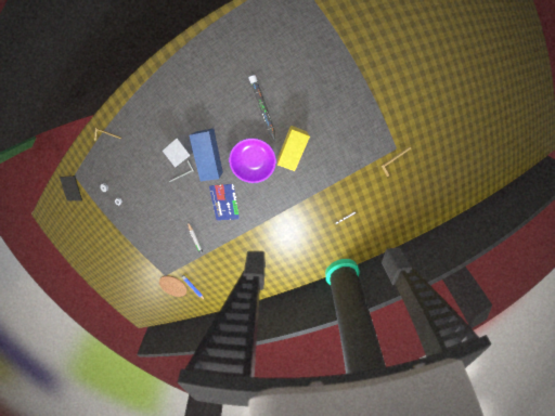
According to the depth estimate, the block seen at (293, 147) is 389 millimetres from the camera.
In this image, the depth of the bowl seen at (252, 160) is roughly 444 millimetres.
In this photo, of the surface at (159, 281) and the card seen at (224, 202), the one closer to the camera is the card seen at (224, 202).
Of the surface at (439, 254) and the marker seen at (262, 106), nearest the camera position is the marker seen at (262, 106).
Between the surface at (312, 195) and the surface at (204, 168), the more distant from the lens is the surface at (312, 195).
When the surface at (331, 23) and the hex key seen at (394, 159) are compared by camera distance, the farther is the hex key seen at (394, 159).
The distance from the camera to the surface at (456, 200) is 483 millimetres.
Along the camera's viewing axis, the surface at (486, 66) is 309 millimetres out.
